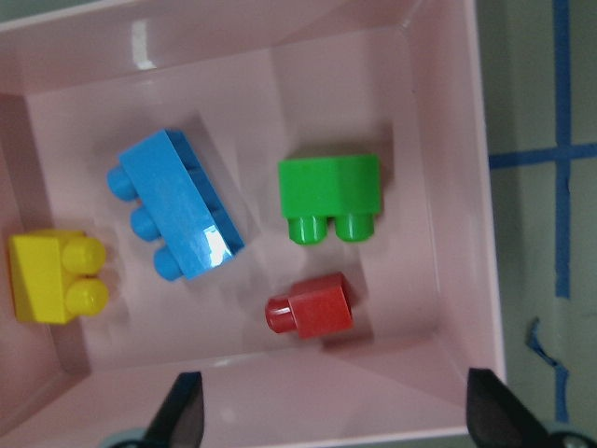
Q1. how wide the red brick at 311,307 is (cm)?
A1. 4.1 centimeters

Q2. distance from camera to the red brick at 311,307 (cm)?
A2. 29.3 centimeters

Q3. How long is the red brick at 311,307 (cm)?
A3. 6.0 centimeters

